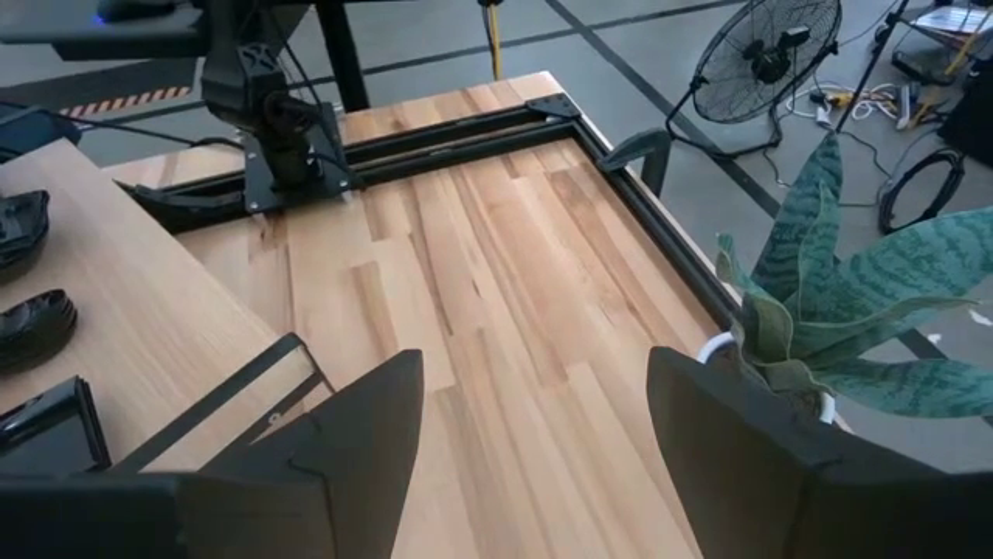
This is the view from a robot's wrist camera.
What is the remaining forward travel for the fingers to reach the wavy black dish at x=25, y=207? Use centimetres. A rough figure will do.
26 cm
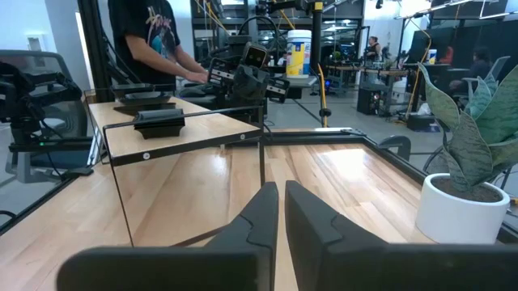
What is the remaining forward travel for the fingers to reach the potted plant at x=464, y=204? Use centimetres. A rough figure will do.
19 cm
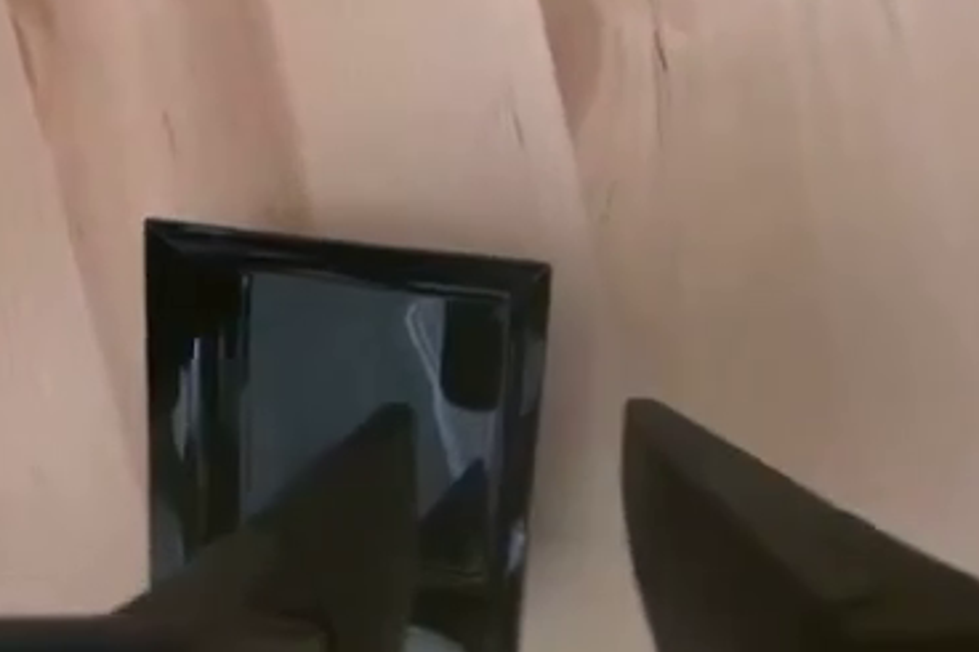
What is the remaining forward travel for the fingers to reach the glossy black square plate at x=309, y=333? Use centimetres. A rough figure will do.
2 cm
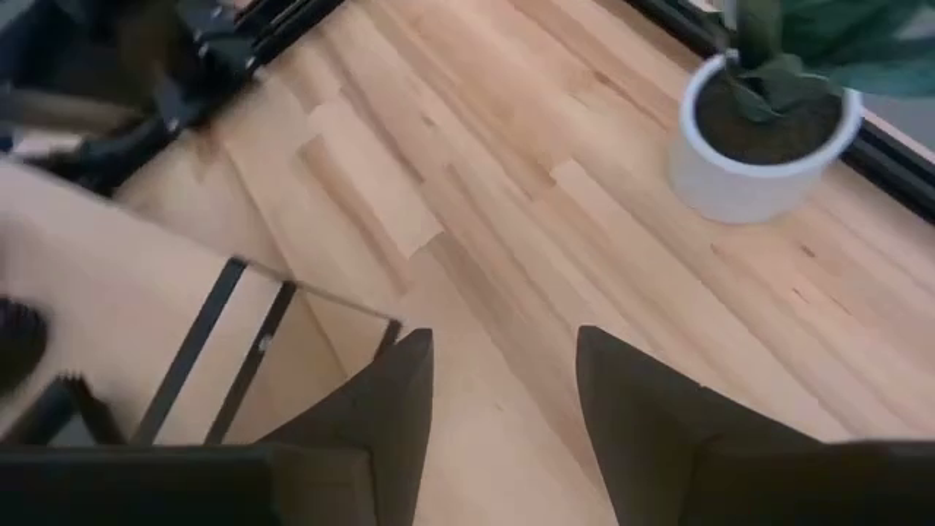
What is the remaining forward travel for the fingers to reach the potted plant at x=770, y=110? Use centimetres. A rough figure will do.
18 cm
